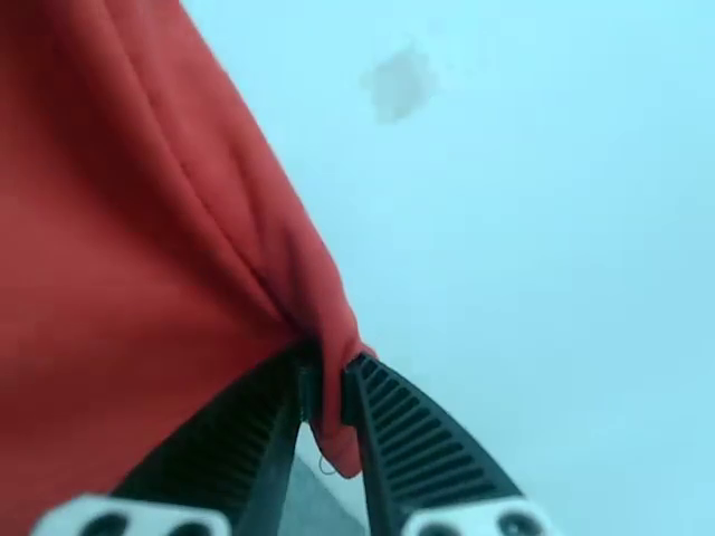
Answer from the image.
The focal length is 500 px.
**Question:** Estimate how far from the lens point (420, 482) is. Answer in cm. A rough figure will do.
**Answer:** Approximately 8 centimetres.

